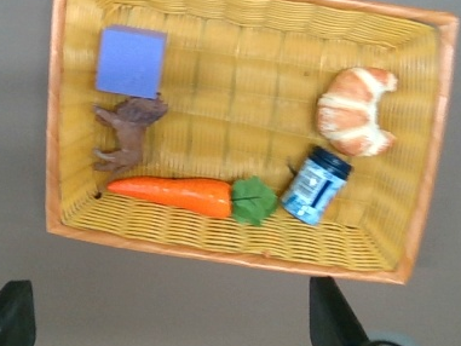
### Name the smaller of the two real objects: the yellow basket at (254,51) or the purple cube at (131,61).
the purple cube

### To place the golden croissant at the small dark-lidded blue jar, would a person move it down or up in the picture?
down

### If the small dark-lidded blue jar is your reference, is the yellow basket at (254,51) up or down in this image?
up

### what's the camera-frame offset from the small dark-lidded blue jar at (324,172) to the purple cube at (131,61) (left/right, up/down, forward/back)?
7.8 in to the left; 4.4 in up; 1.4 in back

